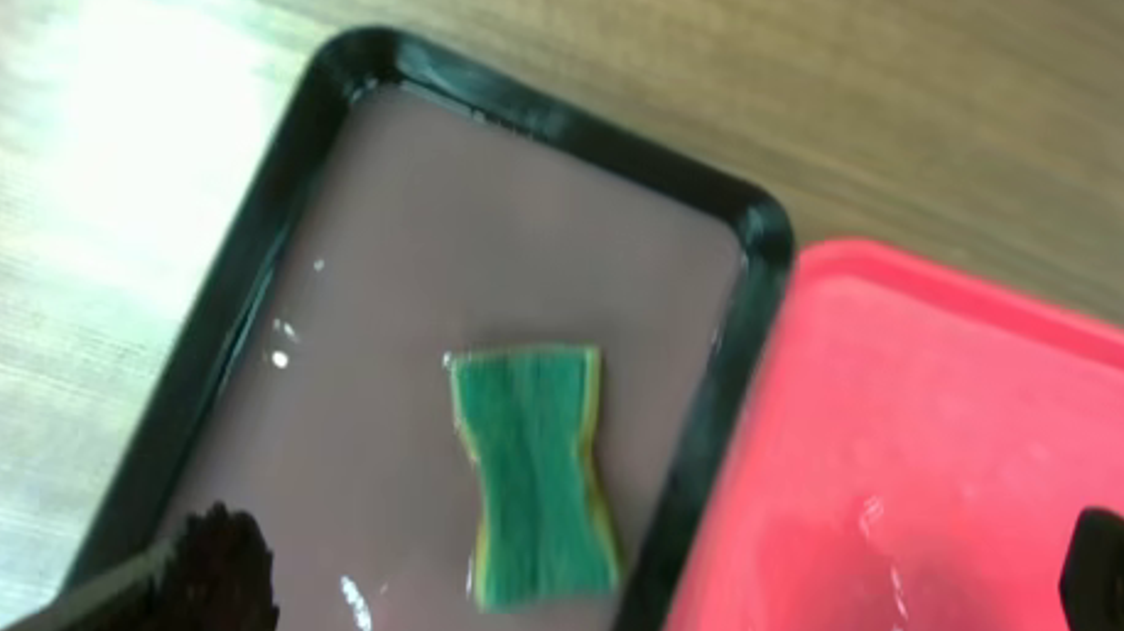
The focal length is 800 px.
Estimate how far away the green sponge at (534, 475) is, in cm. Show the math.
Actual size ≈ 9.0 cm
Edges: (521, 346), (548, 598)
Size in pixels = √((548 − 521)² + (598 − 346)²) = 253 px
Distance from the camera = focal length × actual size ÷ size in pixels = 800 × 9.0 ÷ 253 = 28.5 cm
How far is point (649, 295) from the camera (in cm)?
32.5
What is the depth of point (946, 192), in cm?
36.0
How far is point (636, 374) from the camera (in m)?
0.32
